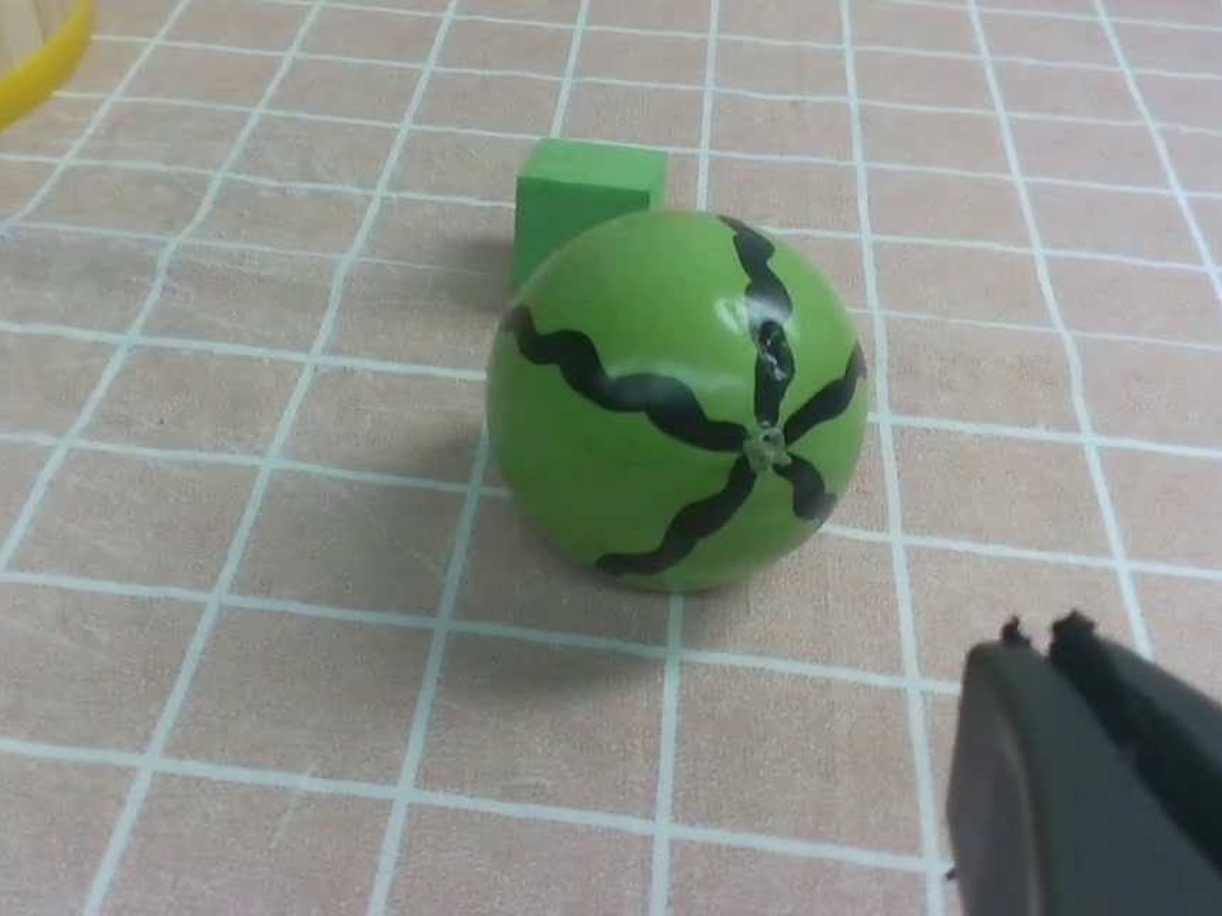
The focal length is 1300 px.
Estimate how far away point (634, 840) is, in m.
0.239
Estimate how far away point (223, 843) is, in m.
0.236
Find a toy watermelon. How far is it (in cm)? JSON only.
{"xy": [677, 355], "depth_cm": 23.3}
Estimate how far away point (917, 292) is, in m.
0.364
